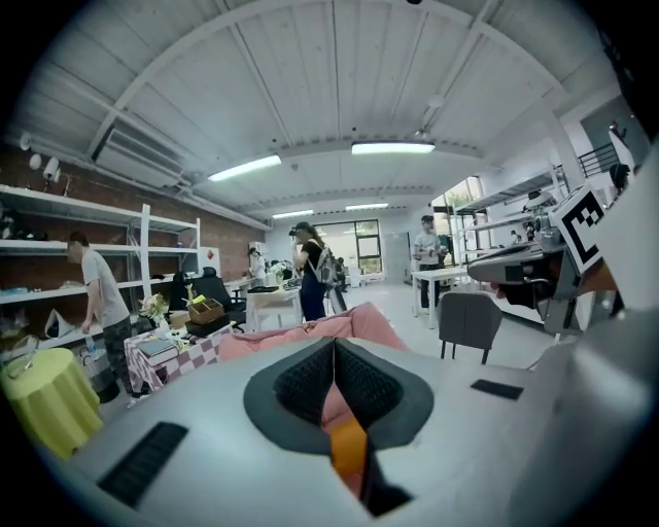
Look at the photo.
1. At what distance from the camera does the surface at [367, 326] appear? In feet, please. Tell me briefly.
Close to 2.0 ft.
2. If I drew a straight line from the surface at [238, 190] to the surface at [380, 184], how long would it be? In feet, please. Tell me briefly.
About 11.3 ft.
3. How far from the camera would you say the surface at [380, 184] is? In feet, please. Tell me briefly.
It's 11.9 ft away.
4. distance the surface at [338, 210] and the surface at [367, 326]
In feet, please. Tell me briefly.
Roughly 15.3 ft in a straight line.
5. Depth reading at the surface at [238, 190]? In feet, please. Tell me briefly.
I'd estimate 10.1 ft.
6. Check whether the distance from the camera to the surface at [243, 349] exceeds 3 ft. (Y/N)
N
